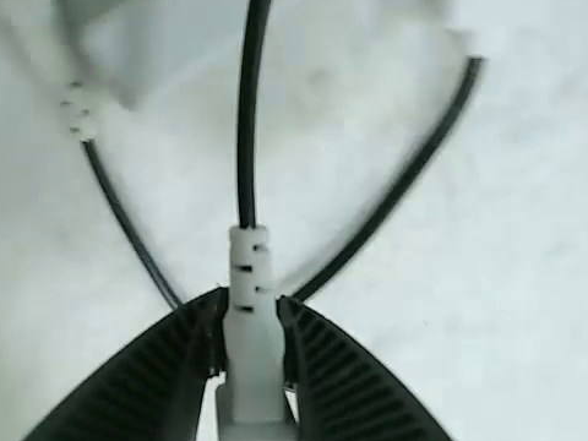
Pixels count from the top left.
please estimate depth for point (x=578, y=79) Depth: 16.6 cm.
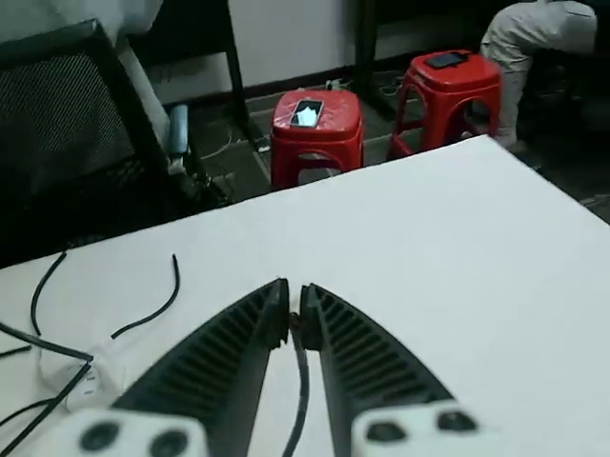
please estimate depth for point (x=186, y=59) Depth: 137.8 cm.
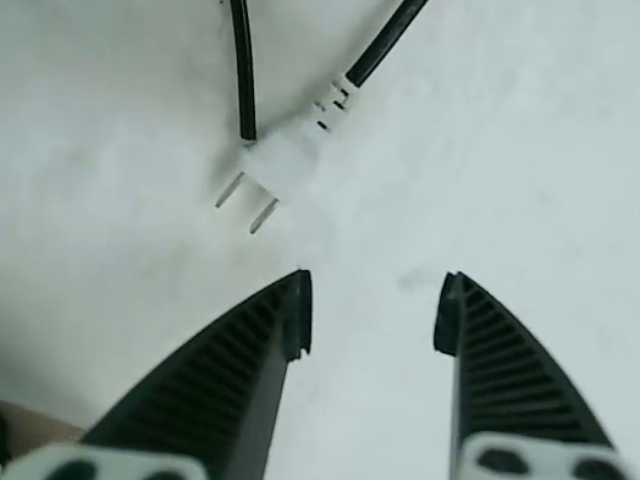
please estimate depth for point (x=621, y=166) Depth: 16.4 cm.
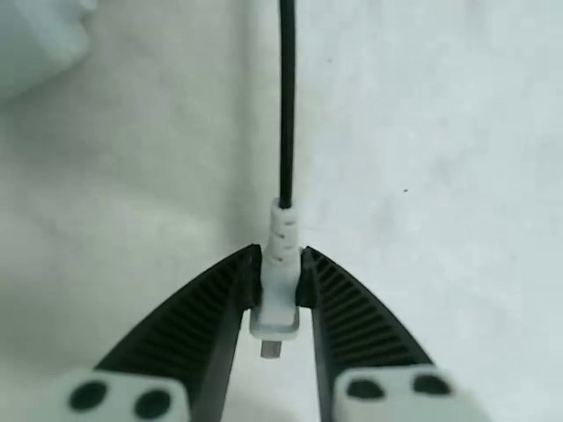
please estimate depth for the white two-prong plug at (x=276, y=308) Depth: 12.8 cm.
